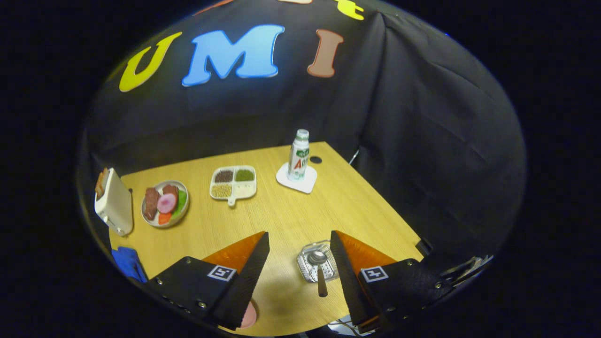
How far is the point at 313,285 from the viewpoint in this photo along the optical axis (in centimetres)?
26.1

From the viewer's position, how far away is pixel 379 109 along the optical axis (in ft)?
2.32

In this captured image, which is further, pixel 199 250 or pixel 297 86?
pixel 297 86

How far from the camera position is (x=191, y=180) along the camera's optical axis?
439mm

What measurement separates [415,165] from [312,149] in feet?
1.75

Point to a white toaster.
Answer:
[112, 202]

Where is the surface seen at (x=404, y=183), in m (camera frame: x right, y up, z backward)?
(0.535, -0.049, -0.689)

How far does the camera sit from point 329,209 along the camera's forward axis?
464mm

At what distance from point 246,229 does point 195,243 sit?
15.1 cm

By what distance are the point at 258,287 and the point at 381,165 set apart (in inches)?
34.03

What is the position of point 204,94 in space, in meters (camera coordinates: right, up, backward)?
(-0.342, 0.320, -0.378)

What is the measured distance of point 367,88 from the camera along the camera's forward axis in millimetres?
673

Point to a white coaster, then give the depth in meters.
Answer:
(307,184), 0.532 meters

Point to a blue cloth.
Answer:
(127, 262)

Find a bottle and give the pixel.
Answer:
(299, 154)

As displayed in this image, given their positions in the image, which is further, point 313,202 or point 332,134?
point 332,134

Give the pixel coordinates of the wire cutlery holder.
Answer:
(307, 270)

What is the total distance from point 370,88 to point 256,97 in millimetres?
623

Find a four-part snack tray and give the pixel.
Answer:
(234, 183)

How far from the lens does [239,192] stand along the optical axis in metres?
0.44

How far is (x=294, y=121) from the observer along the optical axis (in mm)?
653

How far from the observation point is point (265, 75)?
438mm

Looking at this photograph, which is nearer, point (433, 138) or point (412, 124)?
point (433, 138)
